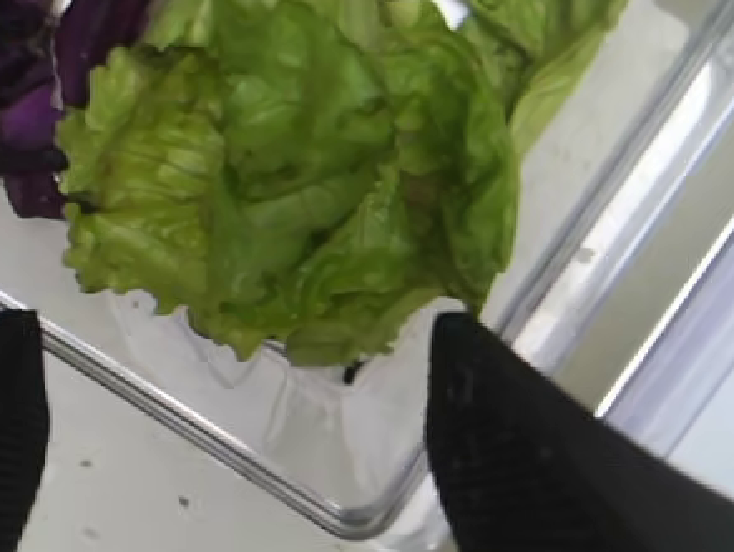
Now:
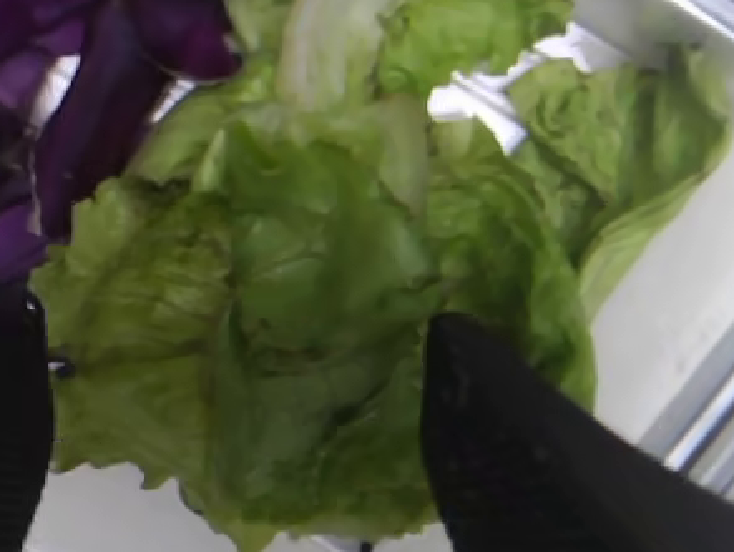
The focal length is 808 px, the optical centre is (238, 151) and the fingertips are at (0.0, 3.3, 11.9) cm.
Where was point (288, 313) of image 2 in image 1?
[267, 144]
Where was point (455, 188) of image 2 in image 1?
[407, 53]
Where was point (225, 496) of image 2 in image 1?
[224, 310]
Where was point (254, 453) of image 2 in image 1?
[247, 267]
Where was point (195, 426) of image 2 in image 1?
[197, 249]
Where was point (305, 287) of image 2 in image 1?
[282, 127]
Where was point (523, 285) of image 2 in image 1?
[462, 120]
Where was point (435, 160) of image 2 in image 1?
[389, 30]
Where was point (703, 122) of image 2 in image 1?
out of view
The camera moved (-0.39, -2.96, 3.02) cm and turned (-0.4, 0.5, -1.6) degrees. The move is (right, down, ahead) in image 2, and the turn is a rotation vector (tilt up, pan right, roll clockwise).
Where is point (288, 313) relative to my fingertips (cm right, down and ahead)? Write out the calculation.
Same point in image 1: (267, 144)
Lens distortion: small
Corrected for the turn = (267, 144) rotated by (0.4, -0.5, 1.6) degrees = (260, 139)
Parallax in y = 139 - 313 = -174 px
Pixels from centre = 139 - 151 = -12 px
Depth = (focal length · move down - pixels from centre · move ahead) / parallax = (808 · (-2.96) - (-12) · 3.02) / (-174) = (-2391.68 - (-36.24)) / (-174) = -2355.44 / (-174) = 13.5 cm
Right of the camera = (x - centre x) · depth / focal length = (288 - 238) · 13.5 / 808 = 0.8 cm
Down from the camera = (y - centre y) · depth / focal length = (313 - 151) · 13.5 / 808 = 2.7 cm
Offset = (right, down, depth) - fingertips = (0.8, 2.7, 13.5) - (0.0, 3.3, 11.9) = (0.8, -0.6, 1.6) cm
Would the fingertips close on that exact spot? no
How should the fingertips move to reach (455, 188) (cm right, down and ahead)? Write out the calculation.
Same point in image 1: (407, 53)
Lens distortion: small
Corrected for the turn = (407, 53) rotated by (0.4, -0.5, 1.6) degrees = (403, 52)
Parallax in y = 52 - 188 = -136 px
Pixels from centre = 52 - 151 = -99 px
Depth = (focal length · move down - pixels from centre · move ahead) / parallax = (808 · (-2.96) - (-99) · 3.02) / (-136) = (-2391.68 - (-298.98)) / (-136) = -2092.7 / (-136) = 15.4 cm
Right of the camera = (x - centre x) · depth / focal length = (455 - 238) · 15.4 / 808 = 4.1 cm
Down from the camera = (y - centre y) · depth / focal length = (188 - 151) · 15.4 / 808 = 0.7 cm
Offset = (right, down, depth) - fingertips = (4.1, 0.7, 15.4) - (0.0, 3.3, 11.9) = (4.1, -2.6, 3.5) cm
Would the fingertips close on that exact spot? no
